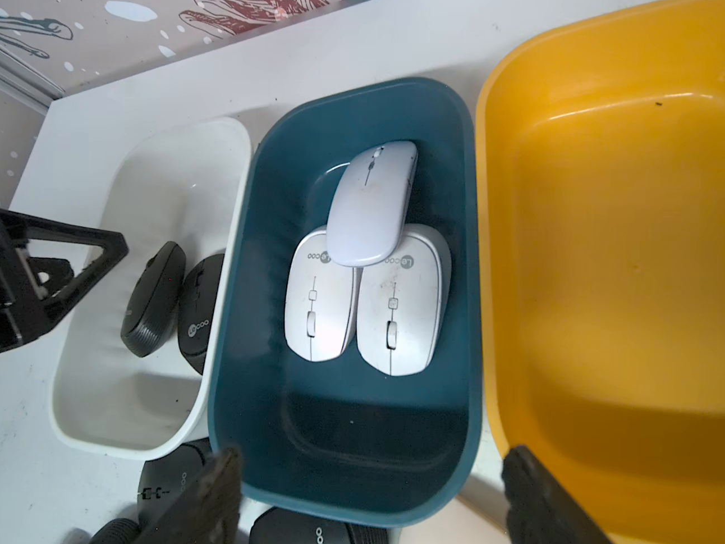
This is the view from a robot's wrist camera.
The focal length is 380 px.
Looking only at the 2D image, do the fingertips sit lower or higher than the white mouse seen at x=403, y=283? lower
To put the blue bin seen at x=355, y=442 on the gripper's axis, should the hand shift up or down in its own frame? down
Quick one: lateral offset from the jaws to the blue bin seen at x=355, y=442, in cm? left: 1.3 cm
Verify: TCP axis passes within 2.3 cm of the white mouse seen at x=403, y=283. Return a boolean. false
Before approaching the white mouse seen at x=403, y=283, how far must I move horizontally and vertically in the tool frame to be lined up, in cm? right: 1.8 cm and down: 4.0 cm
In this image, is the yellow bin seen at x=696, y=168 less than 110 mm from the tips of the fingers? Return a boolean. false
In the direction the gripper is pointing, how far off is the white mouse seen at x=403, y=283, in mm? 149 mm
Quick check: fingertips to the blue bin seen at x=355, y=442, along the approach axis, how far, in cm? 11.1 cm
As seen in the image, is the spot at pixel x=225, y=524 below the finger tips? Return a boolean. true
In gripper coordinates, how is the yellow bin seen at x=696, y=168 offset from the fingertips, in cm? right: 19.6 cm, up: 2.6 cm and forward: 16.6 cm
